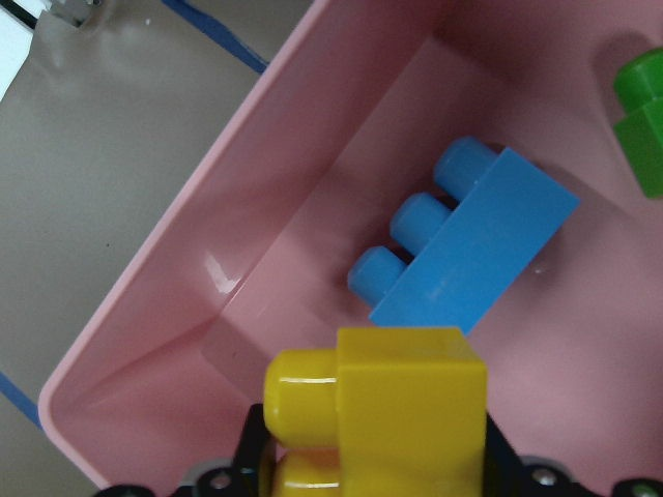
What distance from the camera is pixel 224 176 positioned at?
6.44 inches

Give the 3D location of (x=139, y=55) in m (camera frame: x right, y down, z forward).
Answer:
(-0.109, -0.104, 0.262)

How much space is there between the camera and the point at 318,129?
0.667 ft

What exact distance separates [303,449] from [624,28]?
0.228 metres

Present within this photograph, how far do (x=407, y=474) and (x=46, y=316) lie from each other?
256 millimetres

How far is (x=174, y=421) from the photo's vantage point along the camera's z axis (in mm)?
216

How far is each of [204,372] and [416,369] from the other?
172 millimetres

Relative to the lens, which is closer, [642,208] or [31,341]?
[642,208]

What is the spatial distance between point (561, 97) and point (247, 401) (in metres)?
0.223

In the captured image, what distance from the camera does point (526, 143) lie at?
23.5cm

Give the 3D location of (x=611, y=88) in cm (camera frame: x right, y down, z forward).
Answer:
(12.7, -7.4, 22.5)

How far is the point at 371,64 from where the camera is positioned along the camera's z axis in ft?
0.661

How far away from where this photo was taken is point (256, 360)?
0.882 feet

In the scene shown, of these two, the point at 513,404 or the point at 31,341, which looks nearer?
the point at 513,404

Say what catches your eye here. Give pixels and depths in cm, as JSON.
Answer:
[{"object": "yellow block", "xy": [409, 398], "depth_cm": 12.2}]

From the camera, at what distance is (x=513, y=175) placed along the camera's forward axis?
20.3 cm

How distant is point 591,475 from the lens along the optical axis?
251 mm

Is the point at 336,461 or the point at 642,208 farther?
the point at 642,208
